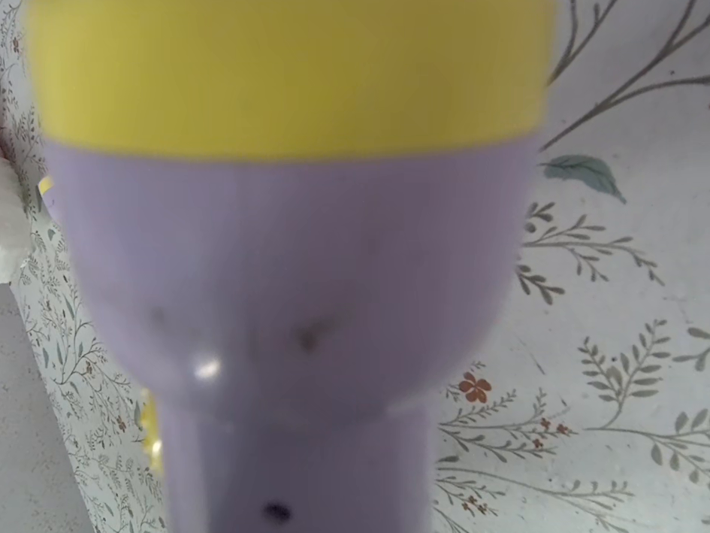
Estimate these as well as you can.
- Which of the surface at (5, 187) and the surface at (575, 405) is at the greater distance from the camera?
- The surface at (5, 187)
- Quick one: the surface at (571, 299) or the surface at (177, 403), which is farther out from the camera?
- The surface at (571, 299)
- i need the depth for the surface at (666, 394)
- 187 millimetres
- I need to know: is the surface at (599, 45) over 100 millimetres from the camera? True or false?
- True
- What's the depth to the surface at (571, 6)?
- 180 millimetres
